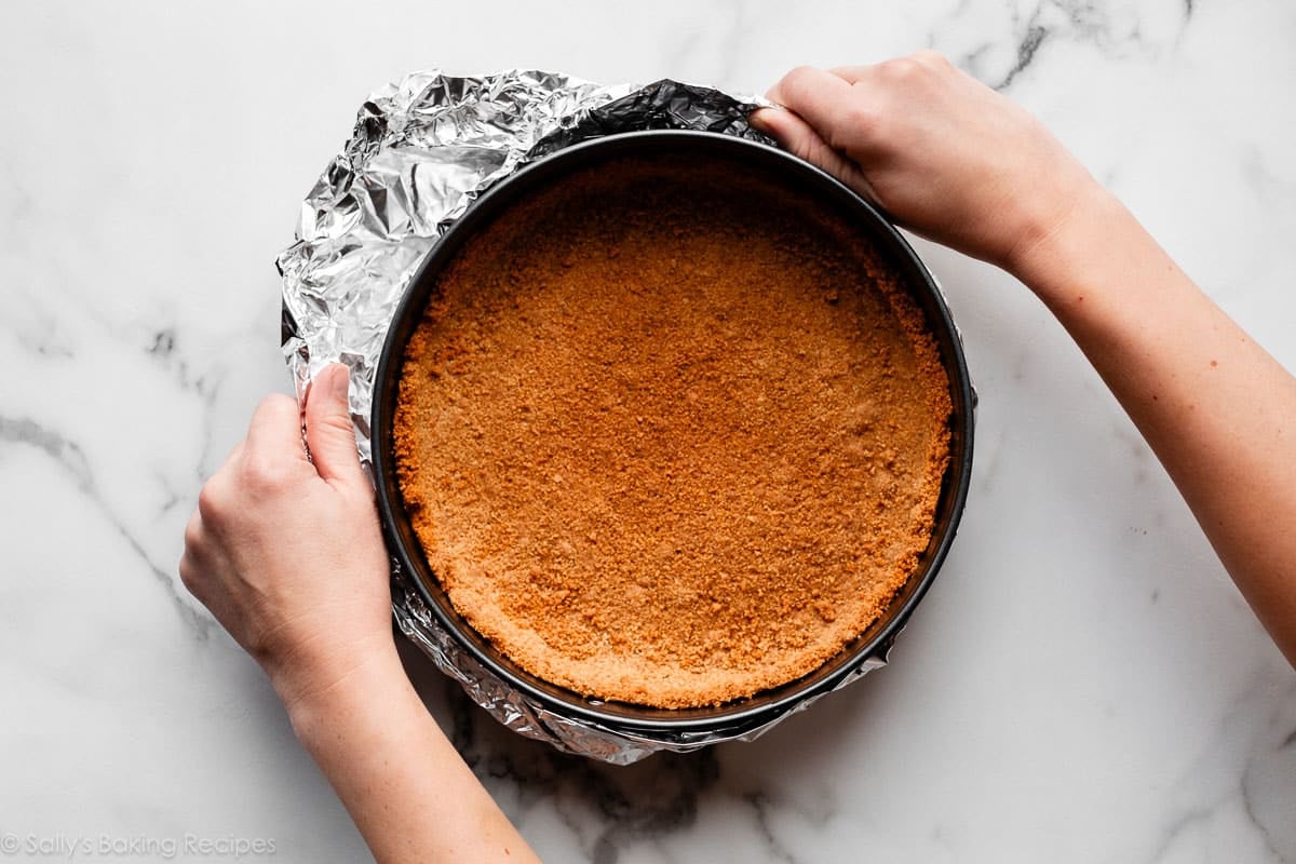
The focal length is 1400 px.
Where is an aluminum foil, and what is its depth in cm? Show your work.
Position in the image: (390, 241)
Edges: (436, 76), (514, 728)
Size in the image = √((514 - 436)² + (728 - 76)²) = 657 px
True size ≈ 26.5 cm
Distance = focal length · true size / size in the image = 1400 · 26.5 / 657 = 56.5 cm
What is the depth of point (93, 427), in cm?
60.6
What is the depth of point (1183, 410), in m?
0.543
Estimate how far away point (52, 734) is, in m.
0.609
